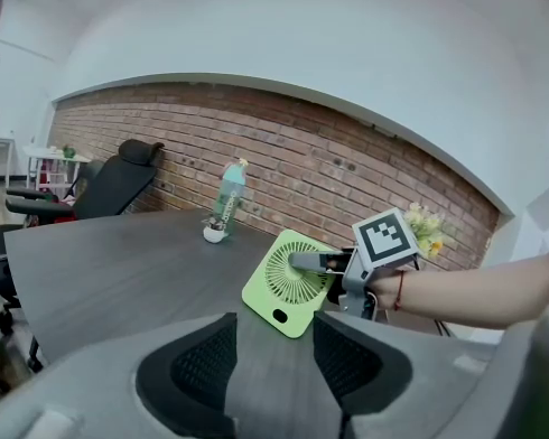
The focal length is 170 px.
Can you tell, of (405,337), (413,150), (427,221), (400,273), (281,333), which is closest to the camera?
(405,337)

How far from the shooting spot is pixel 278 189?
0.817 meters

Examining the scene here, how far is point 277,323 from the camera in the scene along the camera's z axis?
25.3 centimetres

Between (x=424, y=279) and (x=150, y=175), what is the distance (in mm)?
1042

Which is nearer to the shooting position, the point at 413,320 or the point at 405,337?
the point at 405,337

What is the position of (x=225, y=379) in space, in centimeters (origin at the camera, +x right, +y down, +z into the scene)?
(-3.4, 10.7, 8.5)

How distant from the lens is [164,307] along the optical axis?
21.4cm

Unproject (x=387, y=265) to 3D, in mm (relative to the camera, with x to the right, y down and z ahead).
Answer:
(140, 57, 181)

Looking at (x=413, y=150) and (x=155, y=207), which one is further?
(x=155, y=207)

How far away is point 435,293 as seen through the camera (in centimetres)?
14.7

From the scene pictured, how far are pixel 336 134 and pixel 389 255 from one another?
74.4cm

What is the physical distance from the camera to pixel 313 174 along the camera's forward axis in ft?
2.563

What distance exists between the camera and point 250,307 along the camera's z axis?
0.289 m

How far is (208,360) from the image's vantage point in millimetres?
71

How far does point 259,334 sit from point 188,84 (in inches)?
51.40

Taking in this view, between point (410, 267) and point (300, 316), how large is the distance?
0.829m

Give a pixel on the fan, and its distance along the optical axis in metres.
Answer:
(288,279), 0.289 metres

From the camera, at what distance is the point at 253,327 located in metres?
0.244
